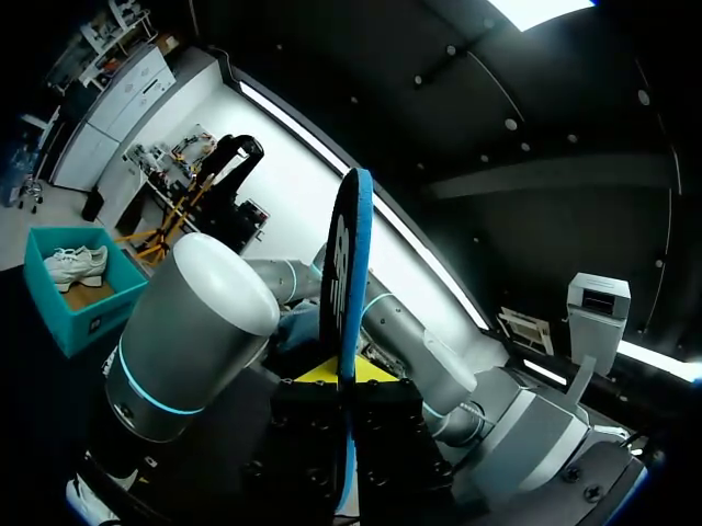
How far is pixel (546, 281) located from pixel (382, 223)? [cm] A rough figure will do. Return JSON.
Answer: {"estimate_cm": 271}
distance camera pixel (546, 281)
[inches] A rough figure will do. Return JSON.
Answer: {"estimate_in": 98}
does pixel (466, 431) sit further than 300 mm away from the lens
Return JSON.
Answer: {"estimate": true}
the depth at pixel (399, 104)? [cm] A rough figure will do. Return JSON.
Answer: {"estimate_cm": 216}
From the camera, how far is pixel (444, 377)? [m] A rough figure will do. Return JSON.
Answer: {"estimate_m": 0.32}
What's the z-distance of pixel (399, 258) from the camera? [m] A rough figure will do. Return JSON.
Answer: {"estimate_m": 3.56}
